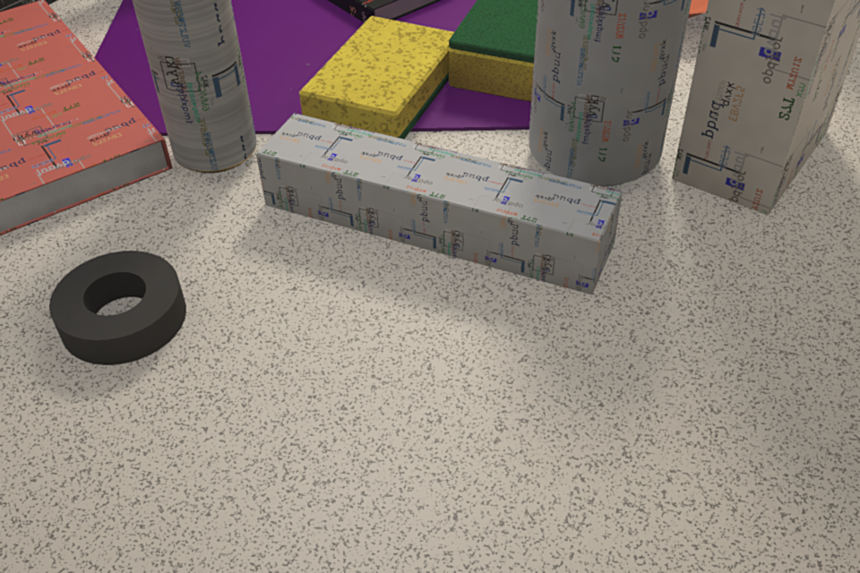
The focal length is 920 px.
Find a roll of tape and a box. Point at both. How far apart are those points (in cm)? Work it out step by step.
Roll of tape: pixel (128, 327), depth ≈ 46.2 cm
Box: pixel (442, 200), depth ≈ 49.7 cm
Gap in the image plane ≈ 17.1 cm
Depth gap = 49.7 - 46.2 = 3.5 cm
Total distance = √(gap in the image plane² + depth gap²) = √(17.1² + 3.5²) = 17.5 cm
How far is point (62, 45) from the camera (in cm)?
65.4
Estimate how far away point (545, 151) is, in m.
0.557
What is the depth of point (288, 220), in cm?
54.8
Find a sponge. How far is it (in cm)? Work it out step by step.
Position in the image: (381, 78)
Edge pixels: (327, 61), (442, 88)
Apparent size = √((442 - 327)² + (88 - 61)²) = 118 px
True size ≈ 7.9 cm
Depth = focal length · true size / apparent size = 920 · 7.9 / 118 = 61.6 cm
